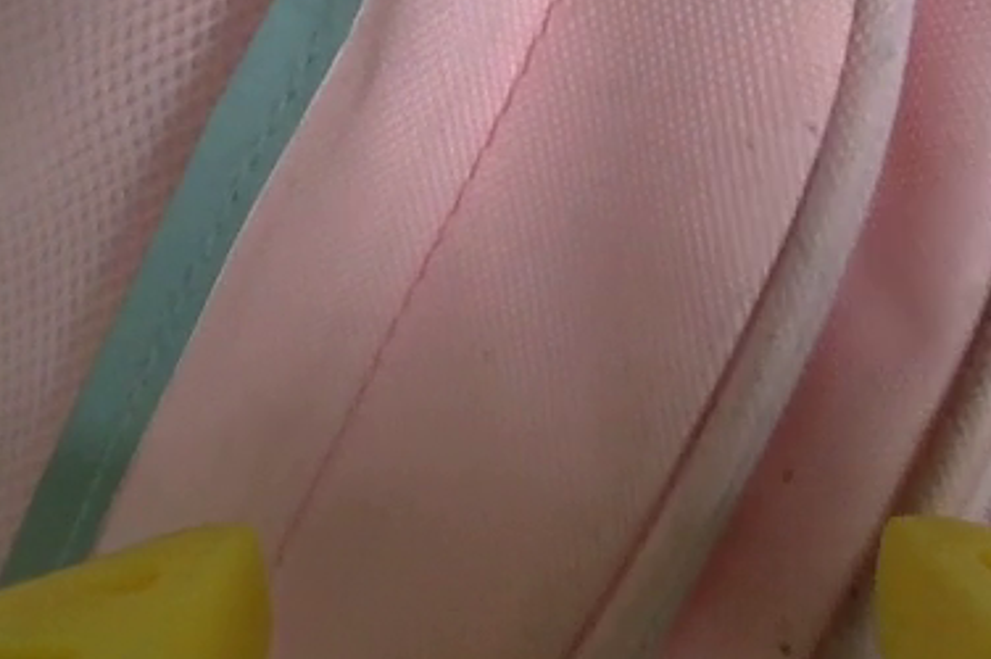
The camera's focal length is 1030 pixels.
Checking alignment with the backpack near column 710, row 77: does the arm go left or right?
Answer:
right
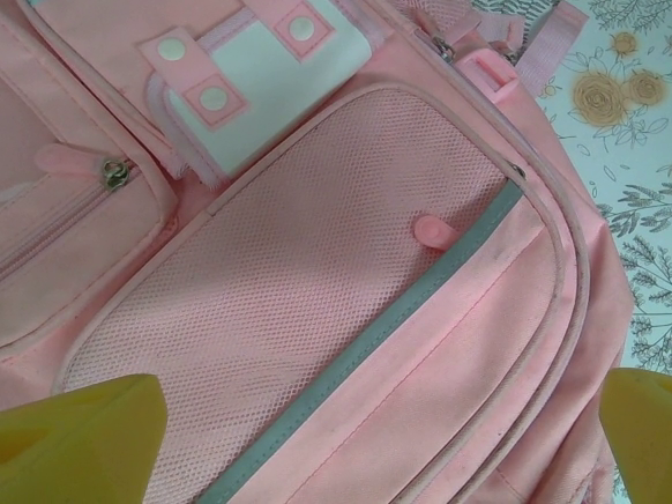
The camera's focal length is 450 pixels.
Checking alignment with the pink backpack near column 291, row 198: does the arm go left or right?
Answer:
left
